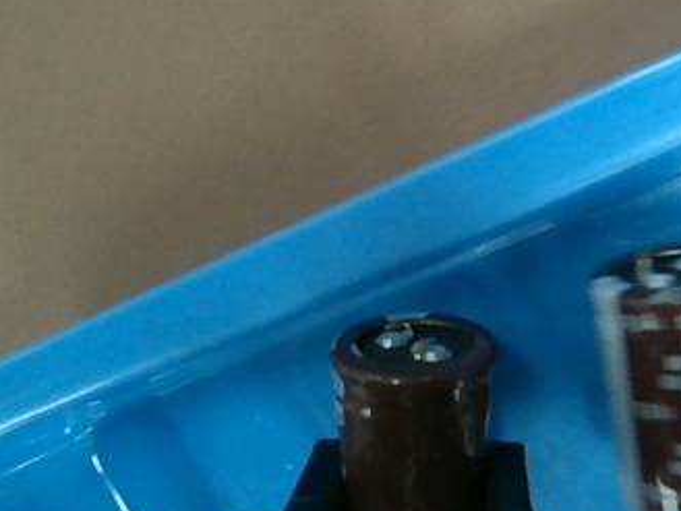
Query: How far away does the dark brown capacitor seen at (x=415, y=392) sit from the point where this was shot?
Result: Around 130 mm.
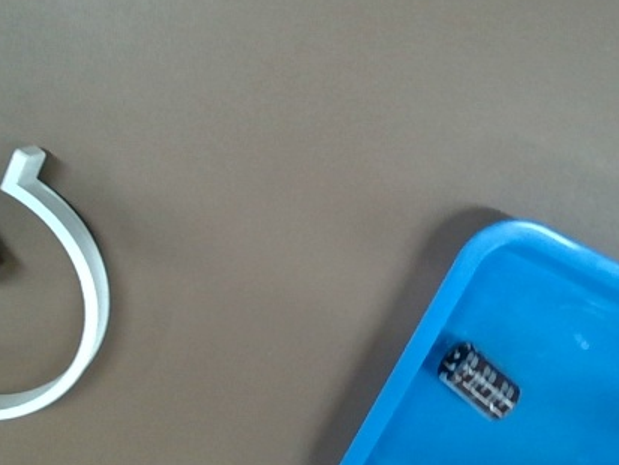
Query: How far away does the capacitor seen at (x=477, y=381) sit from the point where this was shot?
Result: Around 351 mm.
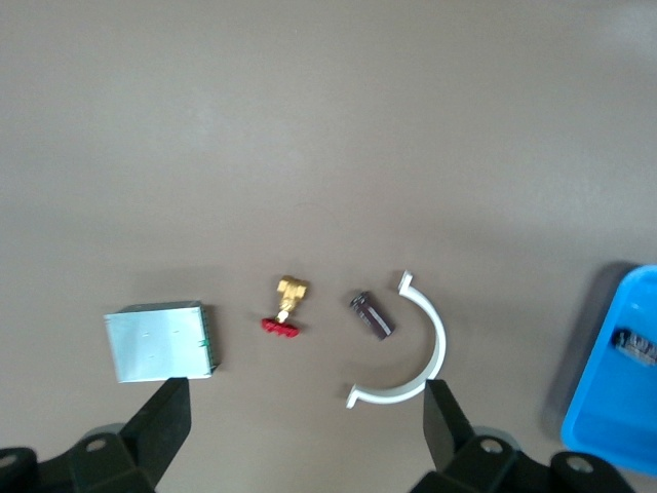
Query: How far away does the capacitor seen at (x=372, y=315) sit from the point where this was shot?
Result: Around 512 mm.
